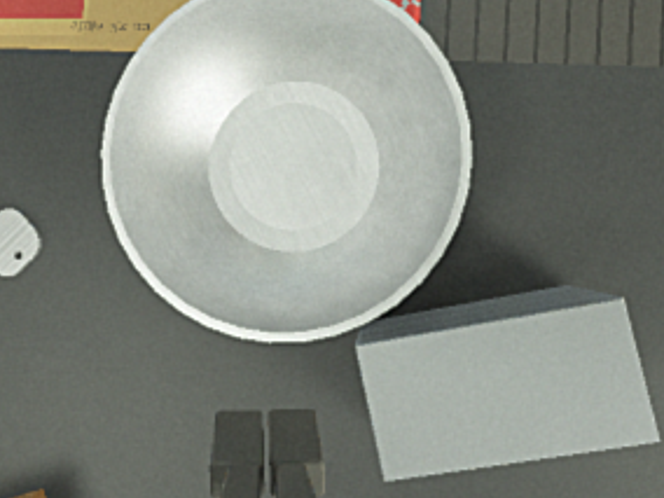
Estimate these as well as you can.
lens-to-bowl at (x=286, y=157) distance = 28.9 centimeters.
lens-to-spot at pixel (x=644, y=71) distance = 28.3 centimeters.
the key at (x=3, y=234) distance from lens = 29.8 centimeters.
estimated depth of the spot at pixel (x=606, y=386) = 22.2 centimeters.
